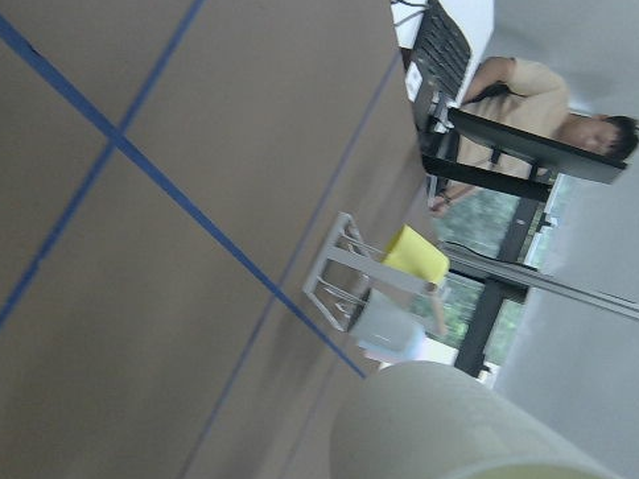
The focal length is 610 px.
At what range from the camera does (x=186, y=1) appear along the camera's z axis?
1.501 ft

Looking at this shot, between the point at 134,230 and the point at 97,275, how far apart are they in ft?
0.153

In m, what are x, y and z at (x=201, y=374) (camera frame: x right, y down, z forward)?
(-0.130, 0.148, 0.677)

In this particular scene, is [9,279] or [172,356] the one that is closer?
[9,279]

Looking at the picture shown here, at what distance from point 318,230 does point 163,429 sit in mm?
335

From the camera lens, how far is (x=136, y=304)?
52.6cm

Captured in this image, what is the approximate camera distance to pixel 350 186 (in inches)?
35.42

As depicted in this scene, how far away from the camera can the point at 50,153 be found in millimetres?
389

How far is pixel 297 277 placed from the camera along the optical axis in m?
0.833

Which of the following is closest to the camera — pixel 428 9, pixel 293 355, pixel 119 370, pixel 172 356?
pixel 119 370

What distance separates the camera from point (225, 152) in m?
0.572

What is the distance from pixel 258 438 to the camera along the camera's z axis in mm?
903

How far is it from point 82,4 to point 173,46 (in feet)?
0.309

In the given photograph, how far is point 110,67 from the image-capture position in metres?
0.411

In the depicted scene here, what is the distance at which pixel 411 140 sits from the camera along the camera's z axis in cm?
109.0

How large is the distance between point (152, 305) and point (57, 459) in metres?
0.146

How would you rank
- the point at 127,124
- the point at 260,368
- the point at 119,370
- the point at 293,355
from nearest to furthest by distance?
the point at 127,124 → the point at 119,370 → the point at 260,368 → the point at 293,355

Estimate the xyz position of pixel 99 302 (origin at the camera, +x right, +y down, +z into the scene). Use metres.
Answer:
(-0.174, 0.050, 0.482)

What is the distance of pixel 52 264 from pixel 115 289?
0.078 meters

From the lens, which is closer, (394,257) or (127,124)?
(127,124)

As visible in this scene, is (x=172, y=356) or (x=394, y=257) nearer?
(x=172, y=356)

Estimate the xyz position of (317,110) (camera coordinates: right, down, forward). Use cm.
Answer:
(-0.2, -15.2, 71.7)

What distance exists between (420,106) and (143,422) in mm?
826
